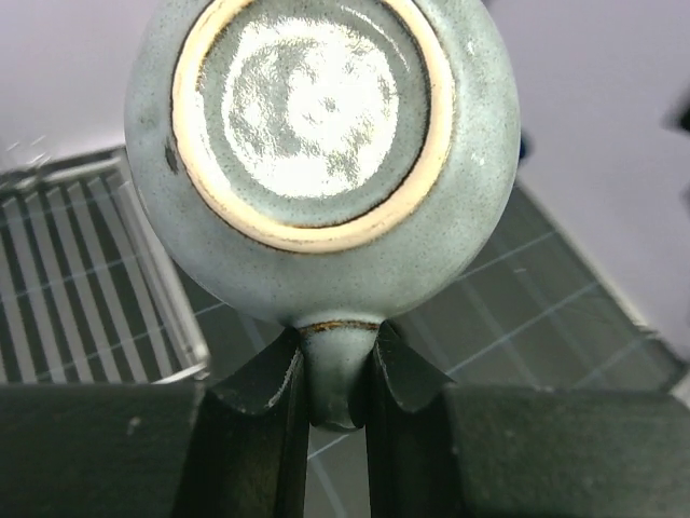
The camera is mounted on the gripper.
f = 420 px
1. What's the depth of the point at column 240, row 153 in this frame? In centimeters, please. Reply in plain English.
From the viewpoint of this photo, the point at column 240, row 153 is 8.8 cm away.
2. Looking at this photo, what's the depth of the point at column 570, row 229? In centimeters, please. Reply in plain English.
The distance from the camera to the point at column 570, row 229 is 76.5 cm.
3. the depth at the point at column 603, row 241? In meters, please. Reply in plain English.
The point at column 603, row 241 sits 0.747 m from the camera.
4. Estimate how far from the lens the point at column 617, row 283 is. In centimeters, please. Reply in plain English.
The point at column 617, row 283 is at a depth of 73.0 cm.
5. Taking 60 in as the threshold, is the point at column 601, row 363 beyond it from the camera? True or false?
false
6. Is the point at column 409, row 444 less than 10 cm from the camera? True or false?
true
